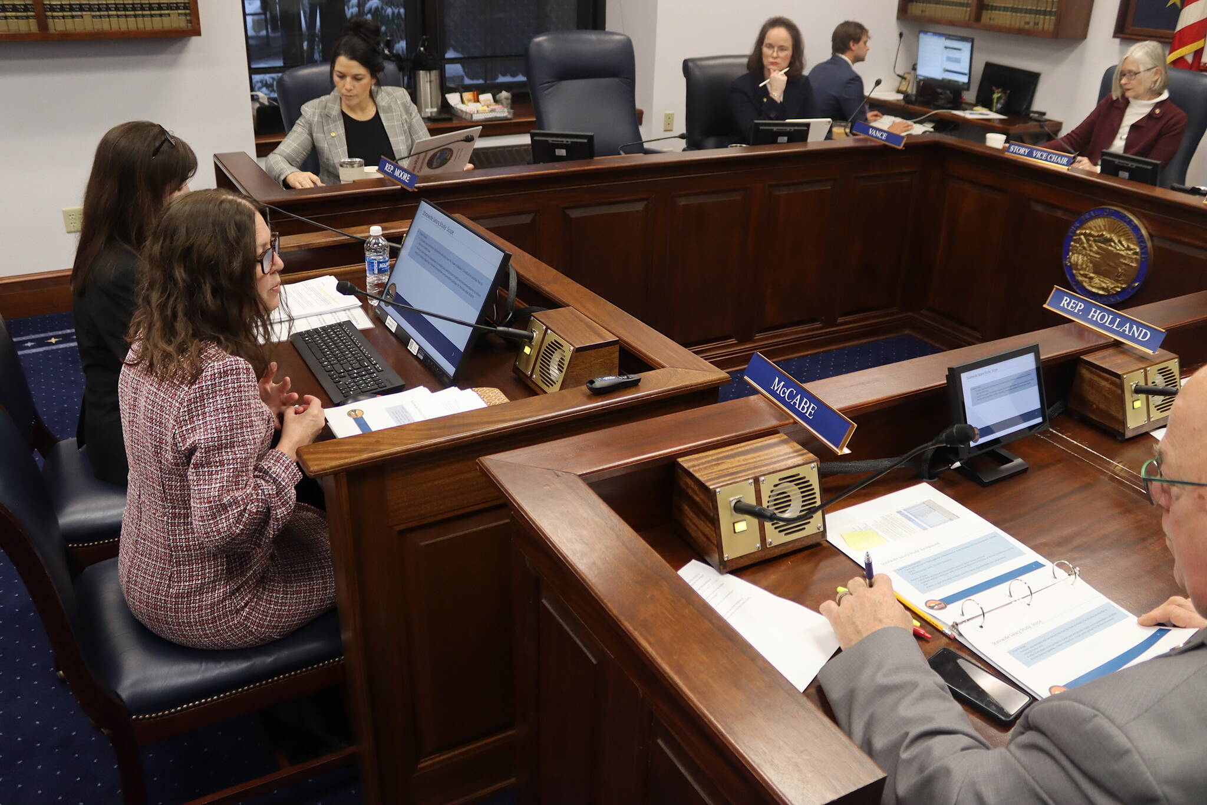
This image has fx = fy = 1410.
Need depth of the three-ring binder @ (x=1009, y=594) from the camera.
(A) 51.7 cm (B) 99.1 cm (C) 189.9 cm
C
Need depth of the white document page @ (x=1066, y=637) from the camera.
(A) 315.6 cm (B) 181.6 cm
B
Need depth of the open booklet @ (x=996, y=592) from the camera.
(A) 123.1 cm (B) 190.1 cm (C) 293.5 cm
B
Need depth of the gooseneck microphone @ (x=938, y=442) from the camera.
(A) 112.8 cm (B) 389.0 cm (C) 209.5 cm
C
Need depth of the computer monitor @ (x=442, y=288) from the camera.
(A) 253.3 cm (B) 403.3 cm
A
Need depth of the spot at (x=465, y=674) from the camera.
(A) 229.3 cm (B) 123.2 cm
A
